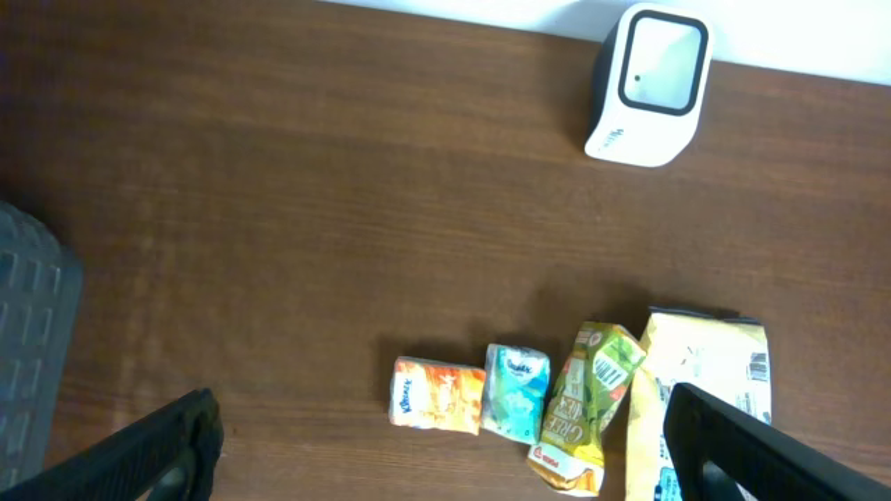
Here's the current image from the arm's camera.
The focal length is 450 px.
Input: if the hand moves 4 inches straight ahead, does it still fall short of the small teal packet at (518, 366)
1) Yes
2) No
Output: 1
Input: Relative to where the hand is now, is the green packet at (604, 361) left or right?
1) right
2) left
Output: 1
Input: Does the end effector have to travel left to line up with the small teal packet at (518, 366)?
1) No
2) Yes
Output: 1
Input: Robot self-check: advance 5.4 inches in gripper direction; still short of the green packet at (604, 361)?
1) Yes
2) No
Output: 1
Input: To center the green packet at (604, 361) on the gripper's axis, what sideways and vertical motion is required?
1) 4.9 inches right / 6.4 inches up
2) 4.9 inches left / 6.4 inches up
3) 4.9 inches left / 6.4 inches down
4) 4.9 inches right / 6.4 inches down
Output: 4
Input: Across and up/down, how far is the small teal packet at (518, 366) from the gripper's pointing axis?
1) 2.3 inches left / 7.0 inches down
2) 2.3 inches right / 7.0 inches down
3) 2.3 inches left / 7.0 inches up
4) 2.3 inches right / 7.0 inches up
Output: 2
